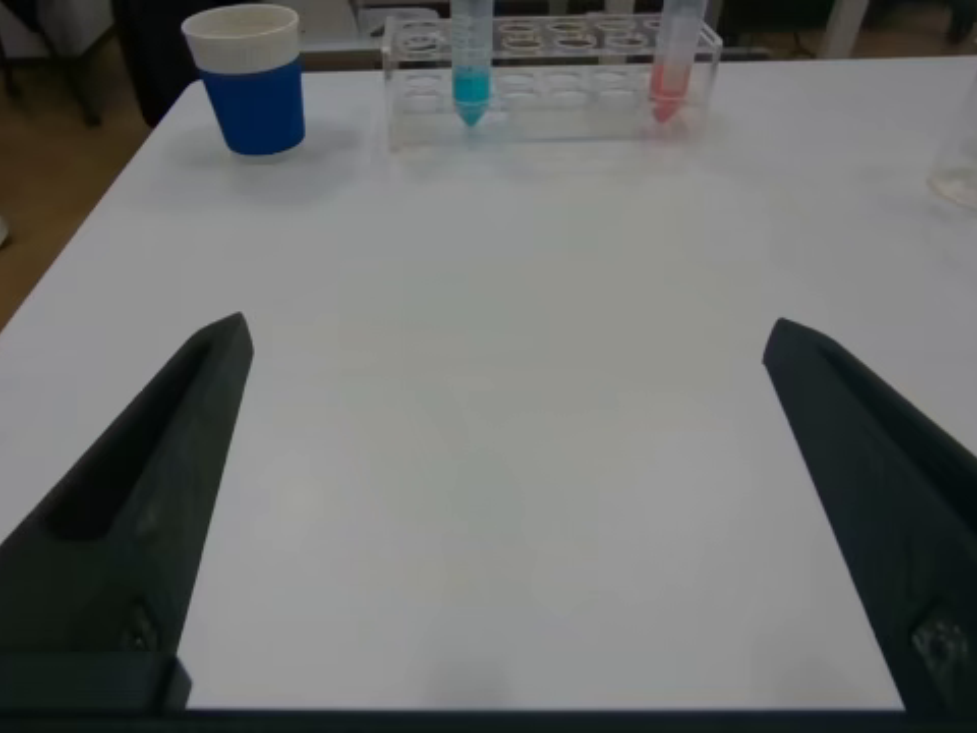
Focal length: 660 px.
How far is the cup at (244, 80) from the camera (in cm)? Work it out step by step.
True size ≈ 6.4 cm
Opposite edges: (205, 83), (300, 77)
Size in pixels = √((300 − 205)² + (83 − 77)²) = 95 px
Distance = focal length × true size ÷ size in pixels = 660 × 6.4 ÷ 95 = 44.5 cm
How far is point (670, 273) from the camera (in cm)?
37.9
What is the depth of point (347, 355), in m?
0.33
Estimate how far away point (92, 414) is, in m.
0.31
